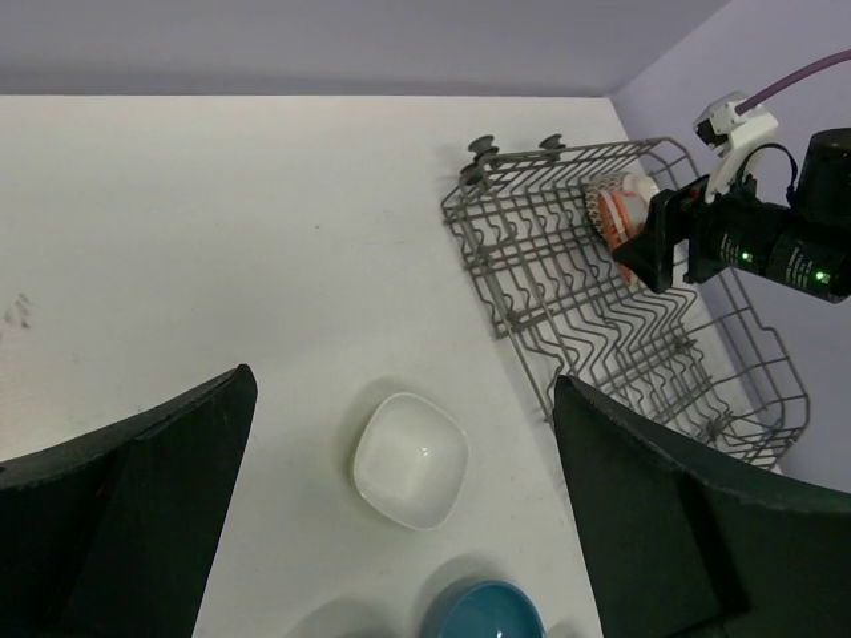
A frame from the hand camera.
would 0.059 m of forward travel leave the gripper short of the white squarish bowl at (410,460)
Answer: yes
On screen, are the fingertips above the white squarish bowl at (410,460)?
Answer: yes
